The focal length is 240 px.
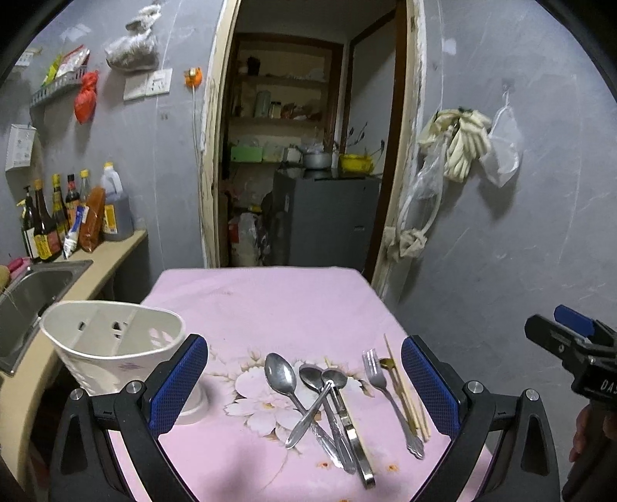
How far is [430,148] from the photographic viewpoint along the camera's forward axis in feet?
2.164

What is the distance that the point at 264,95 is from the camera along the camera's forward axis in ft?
5.107

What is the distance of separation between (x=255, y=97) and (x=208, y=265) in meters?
1.579

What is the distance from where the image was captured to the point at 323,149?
178.9cm

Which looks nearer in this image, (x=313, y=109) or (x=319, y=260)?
(x=319, y=260)

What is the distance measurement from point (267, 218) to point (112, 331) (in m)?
1.598

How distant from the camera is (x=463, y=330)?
0.679 meters

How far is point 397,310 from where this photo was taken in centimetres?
109.6

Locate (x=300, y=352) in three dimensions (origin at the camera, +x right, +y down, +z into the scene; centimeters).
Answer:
(-0.7, 12.1, 33.3)

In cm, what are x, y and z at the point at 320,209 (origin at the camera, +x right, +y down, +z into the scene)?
(8.1, -30.4, 117.8)

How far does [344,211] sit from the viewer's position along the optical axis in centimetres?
122.9

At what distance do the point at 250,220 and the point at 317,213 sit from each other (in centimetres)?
65.6

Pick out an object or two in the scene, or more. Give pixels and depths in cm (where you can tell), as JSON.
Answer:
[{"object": "white slotted utensil holder", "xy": [112, 348]}, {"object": "table", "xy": [270, 301], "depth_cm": 42.5}]

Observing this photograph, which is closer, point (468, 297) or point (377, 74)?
point (468, 297)

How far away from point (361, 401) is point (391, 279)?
830 mm

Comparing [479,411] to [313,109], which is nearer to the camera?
[479,411]

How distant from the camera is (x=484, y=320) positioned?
593mm

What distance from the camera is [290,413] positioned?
0.240 m
